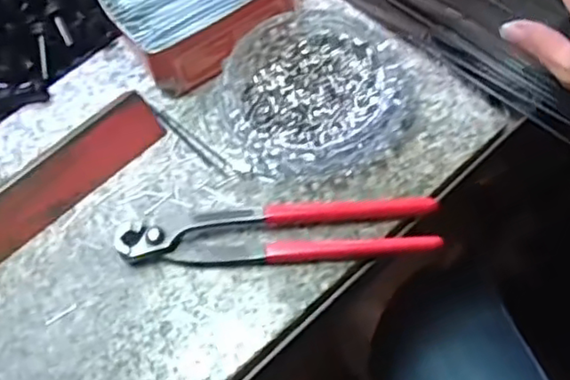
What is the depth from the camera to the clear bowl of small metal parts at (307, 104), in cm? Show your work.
Edges: (220, 93), (414, 94)
Physical size across the view: about 13.3 cm
Size in pixels = sqrt((414 - 220)^2 + (94 - 93)^2) = 194 px
Focal length: about 620 px
Depth = focal length * physical size / size in pixels = 620 * 13.3 / 194 = 42.5 cm
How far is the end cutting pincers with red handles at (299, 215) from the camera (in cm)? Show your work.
Edges: (118, 254), (440, 237)
Physical size across the view: about 20.5 cm
Size in pixels = sqrt((440 - 118)^2 + (254 - 237)^2) = 322 px
Depth = focal length * physical size / size in pixels = 620 * 20.5 / 322 = 39.5 cm
